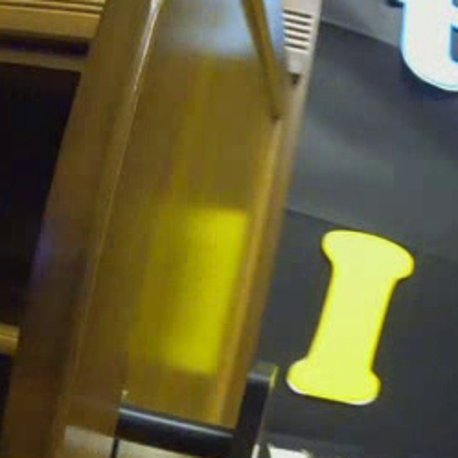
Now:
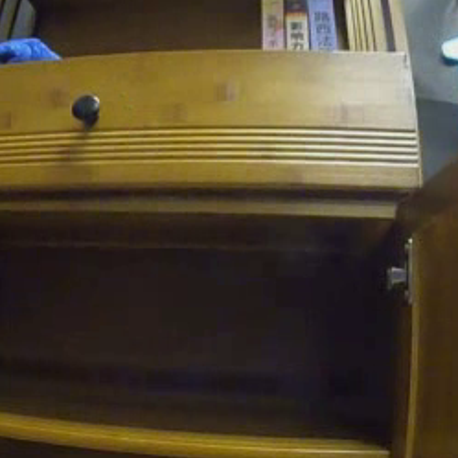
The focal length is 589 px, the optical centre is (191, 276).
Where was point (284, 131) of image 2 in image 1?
out of view
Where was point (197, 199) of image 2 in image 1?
[39, 53]
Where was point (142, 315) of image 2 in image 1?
out of view
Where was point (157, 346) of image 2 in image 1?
[2, 240]
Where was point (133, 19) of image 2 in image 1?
out of view
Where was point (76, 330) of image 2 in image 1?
out of view
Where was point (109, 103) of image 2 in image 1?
out of view
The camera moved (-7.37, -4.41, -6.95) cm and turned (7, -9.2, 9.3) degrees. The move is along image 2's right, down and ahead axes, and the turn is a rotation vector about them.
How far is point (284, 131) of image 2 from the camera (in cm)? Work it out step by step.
In image 1: out of view, so can't triangulate
Depth by eye ≈ 47.8 cm
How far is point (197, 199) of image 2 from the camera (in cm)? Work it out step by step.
In image 1: (39, 53)
Lens distortion: too large to triangulate
Depth by eye ≈ 48.8 cm
